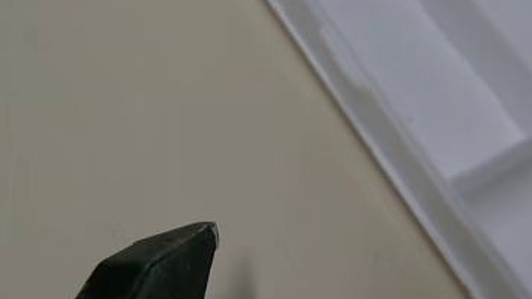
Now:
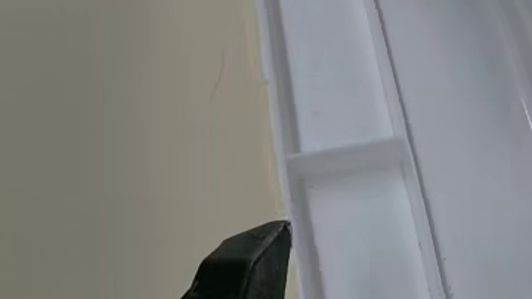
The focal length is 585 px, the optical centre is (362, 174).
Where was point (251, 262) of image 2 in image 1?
on the gripper
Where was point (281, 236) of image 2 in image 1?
on the gripper
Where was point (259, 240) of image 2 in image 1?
on the gripper
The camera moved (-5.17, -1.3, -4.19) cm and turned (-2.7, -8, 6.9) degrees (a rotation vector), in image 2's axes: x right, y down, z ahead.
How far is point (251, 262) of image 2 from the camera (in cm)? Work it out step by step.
Same point in image 1: it moves with the camera, so can't triangulate
Estimated depth ≈ 8.1 cm
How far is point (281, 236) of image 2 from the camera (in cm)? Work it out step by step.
Same point in image 1: it moves with the camera, so can't triangulate
Estimated depth ≈ 10.2 cm
